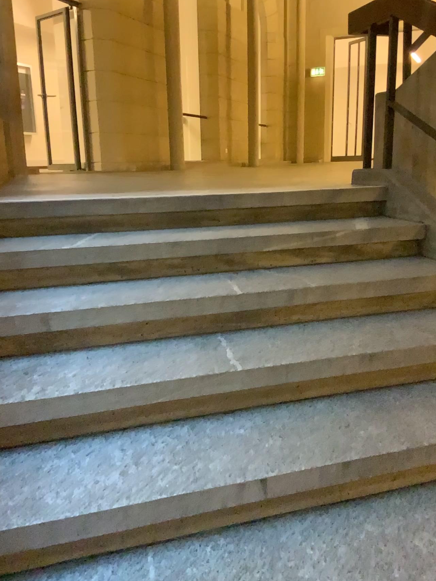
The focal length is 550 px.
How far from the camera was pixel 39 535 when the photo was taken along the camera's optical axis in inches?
49.1

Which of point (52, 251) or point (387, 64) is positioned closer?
point (52, 251)

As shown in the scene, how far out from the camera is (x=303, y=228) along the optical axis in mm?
2416

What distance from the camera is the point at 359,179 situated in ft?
9.41

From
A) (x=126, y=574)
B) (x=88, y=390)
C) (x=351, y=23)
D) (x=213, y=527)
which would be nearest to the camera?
(x=126, y=574)

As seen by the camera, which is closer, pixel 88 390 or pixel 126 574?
pixel 126 574

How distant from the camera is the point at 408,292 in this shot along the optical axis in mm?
2153

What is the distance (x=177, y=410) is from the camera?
167cm

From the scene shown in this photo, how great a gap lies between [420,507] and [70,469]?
94 centimetres

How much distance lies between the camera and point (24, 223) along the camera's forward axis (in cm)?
230

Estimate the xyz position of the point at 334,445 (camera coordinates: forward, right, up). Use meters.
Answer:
(1.50, 0.32, -0.43)

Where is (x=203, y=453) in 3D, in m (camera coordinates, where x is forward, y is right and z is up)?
(1.48, -0.04, -0.44)

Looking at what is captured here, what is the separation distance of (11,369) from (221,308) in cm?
72

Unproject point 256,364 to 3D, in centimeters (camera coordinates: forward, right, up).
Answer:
(170, 12, -23)

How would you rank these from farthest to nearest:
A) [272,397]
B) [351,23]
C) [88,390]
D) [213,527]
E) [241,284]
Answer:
[351,23] > [241,284] > [272,397] > [88,390] > [213,527]

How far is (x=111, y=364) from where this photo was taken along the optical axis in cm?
172

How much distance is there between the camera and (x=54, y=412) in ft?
5.03

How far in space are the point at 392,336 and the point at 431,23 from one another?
1.43 meters

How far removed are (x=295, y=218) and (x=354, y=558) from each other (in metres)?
1.67

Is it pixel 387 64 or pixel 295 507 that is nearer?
pixel 295 507

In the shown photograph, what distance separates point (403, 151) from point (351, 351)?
1568mm

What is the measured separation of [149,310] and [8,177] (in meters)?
2.30

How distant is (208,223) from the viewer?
98.3 inches
